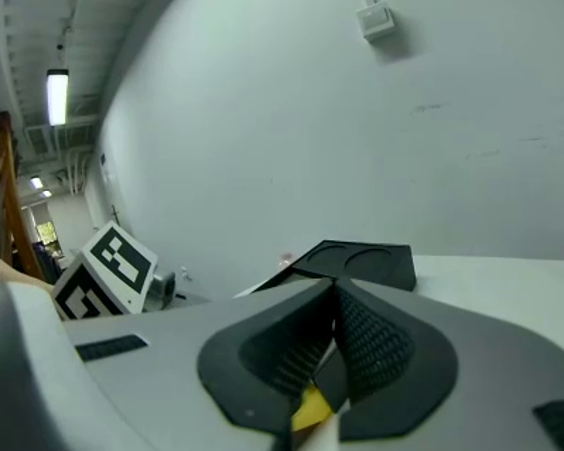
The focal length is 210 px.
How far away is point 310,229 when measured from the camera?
0.79 meters

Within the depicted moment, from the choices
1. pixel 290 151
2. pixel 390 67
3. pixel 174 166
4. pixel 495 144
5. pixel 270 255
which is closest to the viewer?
pixel 495 144

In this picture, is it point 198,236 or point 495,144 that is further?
point 198,236

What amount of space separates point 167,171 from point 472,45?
1657 mm

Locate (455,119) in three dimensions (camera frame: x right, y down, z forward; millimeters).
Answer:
(418, -247, 362)

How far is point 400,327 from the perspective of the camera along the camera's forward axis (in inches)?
2.53

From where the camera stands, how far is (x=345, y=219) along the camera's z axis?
0.68 metres

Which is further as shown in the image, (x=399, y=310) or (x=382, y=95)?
(x=382, y=95)

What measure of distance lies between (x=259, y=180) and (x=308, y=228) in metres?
0.28

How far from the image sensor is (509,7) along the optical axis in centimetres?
14.1

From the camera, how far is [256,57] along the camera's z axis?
647 millimetres

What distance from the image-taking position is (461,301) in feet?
0.83

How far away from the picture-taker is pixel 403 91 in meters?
0.41

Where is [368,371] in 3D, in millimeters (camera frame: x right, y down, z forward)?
(32, 63, 80)

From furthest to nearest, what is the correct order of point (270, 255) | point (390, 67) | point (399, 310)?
point (270, 255)
point (390, 67)
point (399, 310)

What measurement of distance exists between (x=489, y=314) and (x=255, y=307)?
1.053ft

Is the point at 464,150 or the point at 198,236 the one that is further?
the point at 198,236

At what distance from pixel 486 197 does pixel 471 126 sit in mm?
194

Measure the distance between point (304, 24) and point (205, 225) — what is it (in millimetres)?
1111

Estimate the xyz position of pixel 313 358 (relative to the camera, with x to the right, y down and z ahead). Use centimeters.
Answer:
(1.2, 6.3, 9.7)

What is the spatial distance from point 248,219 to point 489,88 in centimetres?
99.7

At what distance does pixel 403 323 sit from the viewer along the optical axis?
0.216 feet

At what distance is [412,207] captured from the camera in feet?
1.73
